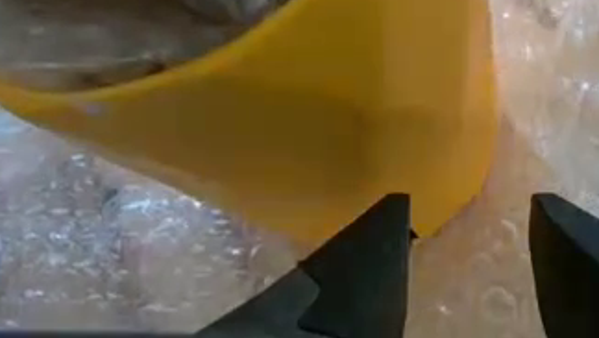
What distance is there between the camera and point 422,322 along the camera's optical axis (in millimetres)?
149

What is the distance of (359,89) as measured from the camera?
9.9cm

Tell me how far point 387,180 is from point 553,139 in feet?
0.189

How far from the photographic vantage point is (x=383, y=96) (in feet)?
0.338

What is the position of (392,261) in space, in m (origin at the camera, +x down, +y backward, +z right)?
(0.013, -0.083, 0.013)

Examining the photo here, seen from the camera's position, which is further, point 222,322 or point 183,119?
point 183,119

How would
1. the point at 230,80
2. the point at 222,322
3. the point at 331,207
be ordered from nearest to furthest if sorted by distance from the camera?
1. the point at 222,322
2. the point at 230,80
3. the point at 331,207

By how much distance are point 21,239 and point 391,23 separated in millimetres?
175

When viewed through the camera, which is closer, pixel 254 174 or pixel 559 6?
pixel 254 174

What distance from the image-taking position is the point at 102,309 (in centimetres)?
19.5

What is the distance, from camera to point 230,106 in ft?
0.311

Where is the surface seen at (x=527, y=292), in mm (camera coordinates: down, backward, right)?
(30, -140, 55)

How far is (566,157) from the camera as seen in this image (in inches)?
5.82

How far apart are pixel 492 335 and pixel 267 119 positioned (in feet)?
0.266

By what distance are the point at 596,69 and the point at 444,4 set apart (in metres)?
0.081

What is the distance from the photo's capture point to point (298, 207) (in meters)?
0.128

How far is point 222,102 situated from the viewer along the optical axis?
9.4 cm

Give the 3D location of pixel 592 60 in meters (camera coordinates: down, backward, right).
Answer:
(-0.030, -0.155, 0.082)

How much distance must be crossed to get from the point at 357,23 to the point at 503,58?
3.79 inches

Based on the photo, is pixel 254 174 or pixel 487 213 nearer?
pixel 254 174

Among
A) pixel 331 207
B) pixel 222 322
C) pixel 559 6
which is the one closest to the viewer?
pixel 222 322

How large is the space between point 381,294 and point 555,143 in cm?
9.6

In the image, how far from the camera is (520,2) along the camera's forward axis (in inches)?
6.82
